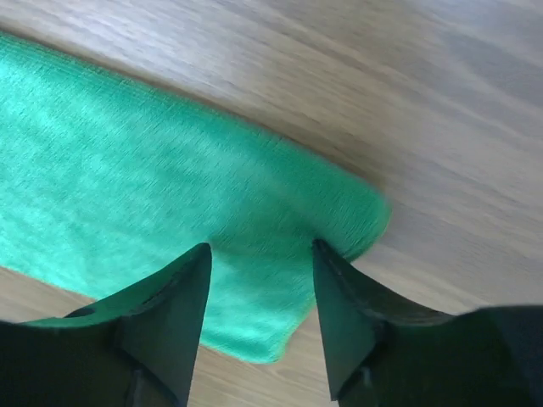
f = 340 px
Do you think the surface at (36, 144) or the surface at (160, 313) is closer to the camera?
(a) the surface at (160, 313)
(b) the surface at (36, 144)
a
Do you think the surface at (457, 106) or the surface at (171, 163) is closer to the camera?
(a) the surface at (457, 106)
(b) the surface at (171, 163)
a
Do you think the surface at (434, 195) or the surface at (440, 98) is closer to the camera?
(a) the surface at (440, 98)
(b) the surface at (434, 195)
a
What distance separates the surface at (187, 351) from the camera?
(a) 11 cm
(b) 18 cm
a
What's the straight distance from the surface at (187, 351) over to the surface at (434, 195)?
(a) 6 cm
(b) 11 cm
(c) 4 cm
b
